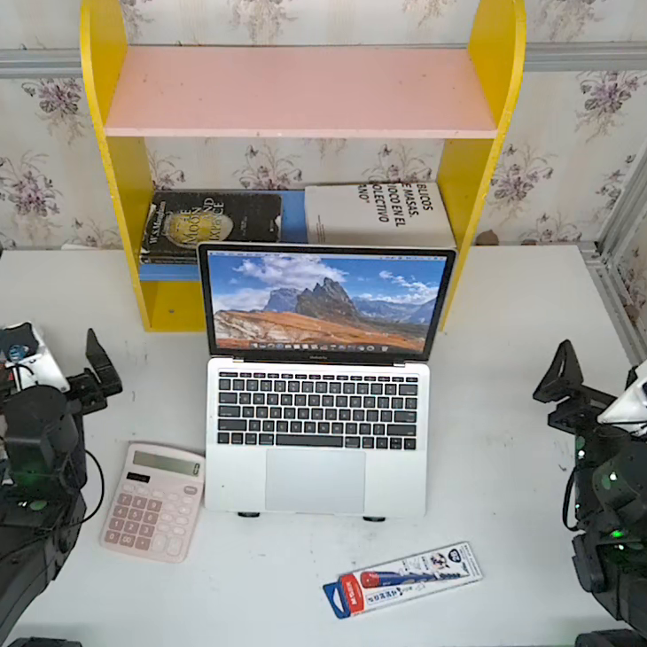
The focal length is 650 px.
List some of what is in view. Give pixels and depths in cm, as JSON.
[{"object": "blue red packaged tool", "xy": [423, 573], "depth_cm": 83.6}]
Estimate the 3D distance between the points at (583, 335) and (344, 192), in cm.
48.0
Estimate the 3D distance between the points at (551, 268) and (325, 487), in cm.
68.4
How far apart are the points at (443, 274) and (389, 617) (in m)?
0.436
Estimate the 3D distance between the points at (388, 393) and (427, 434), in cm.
7.8
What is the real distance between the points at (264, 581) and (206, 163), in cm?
68.7
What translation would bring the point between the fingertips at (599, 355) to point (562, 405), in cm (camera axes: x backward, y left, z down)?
4.5, 6.5, 5.4
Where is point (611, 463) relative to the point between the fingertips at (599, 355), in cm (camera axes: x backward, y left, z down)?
15.4, 6.5, 9.4
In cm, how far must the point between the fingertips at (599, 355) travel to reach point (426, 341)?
20.7
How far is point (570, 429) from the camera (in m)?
0.757
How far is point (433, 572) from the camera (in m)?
0.837
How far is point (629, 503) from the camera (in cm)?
61.5
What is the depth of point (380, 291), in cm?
79.0
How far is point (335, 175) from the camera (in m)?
1.163
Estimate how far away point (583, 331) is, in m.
1.110
